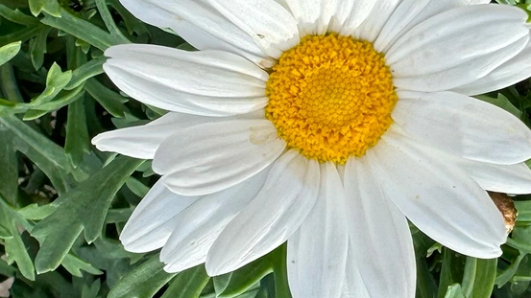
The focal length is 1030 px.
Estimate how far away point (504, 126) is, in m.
0.119
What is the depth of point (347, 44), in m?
0.131
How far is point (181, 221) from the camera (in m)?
0.129
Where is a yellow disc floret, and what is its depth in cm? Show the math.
Pixel: (330, 97)
Edges: (266, 106), (394, 88)
Size in the image = sqrt((394 - 266)**2 + (106 - 88)**2) = 129 px
Real size ~ 1.6 cm
Distance from the camera = focal length * real size / size in the image = 1030 * 1.6 / 129 = 12.8 cm
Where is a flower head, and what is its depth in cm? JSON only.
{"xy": [327, 95], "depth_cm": 13.0}
